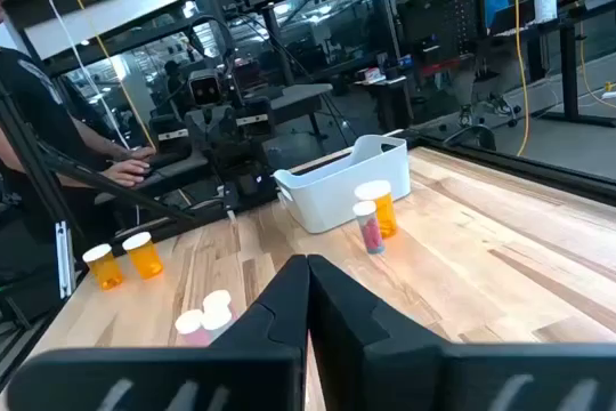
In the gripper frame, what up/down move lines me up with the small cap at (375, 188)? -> down by 0.092 meters
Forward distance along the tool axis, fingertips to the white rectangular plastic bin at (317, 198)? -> ~0.397 meters
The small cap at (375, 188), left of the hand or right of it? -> right
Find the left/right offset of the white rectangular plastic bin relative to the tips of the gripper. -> right by 0.047 meters
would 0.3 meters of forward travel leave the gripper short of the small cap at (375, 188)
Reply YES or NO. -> YES
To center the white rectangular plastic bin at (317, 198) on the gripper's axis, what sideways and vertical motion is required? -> right by 0.047 meters / down by 0.117 meters
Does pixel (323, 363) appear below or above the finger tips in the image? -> below
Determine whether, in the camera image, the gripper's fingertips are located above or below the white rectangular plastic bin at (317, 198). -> below
